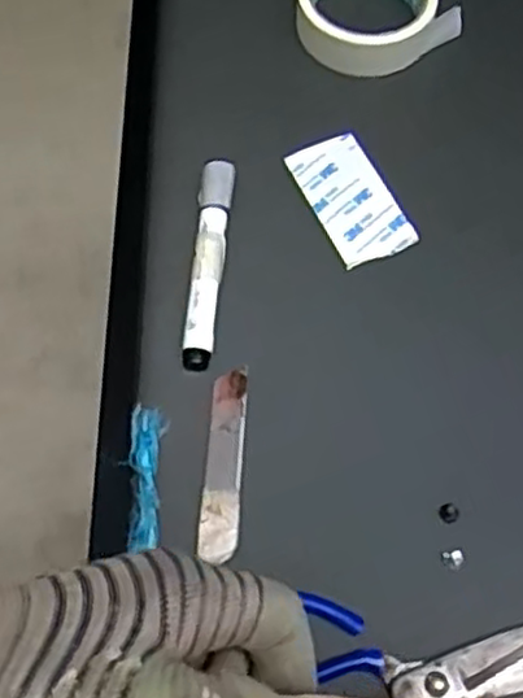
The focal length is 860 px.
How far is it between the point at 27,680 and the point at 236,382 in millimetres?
257

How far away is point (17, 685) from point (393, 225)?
0.357m

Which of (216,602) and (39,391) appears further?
(39,391)

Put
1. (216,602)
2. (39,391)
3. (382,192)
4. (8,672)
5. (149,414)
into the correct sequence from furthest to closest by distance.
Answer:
(39,391), (382,192), (149,414), (216,602), (8,672)

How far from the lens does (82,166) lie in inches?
65.81

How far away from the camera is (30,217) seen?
165.7 cm

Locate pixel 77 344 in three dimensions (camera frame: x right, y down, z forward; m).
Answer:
(-0.322, -0.010, 1.530)

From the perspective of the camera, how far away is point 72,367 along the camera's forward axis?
1514mm

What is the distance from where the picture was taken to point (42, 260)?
5.295ft

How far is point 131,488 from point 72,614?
19.1 centimetres

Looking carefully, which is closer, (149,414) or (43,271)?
(149,414)

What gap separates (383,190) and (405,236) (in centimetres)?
3.6

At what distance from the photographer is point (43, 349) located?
153.5cm

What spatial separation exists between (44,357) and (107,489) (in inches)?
44.66

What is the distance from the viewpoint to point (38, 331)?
1.557 meters

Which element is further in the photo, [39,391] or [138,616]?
[39,391]

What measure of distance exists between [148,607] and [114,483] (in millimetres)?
191

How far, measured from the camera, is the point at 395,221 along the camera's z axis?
0.515 meters

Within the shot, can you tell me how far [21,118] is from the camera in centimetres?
176.1

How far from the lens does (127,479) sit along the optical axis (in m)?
0.439

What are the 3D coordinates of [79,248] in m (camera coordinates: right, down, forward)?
(-0.335, -0.188, 1.599)

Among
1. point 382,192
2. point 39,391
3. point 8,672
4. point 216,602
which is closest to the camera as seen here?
point 8,672

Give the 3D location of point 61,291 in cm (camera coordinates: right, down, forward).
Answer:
(-36.3, -10.7, 158.0)
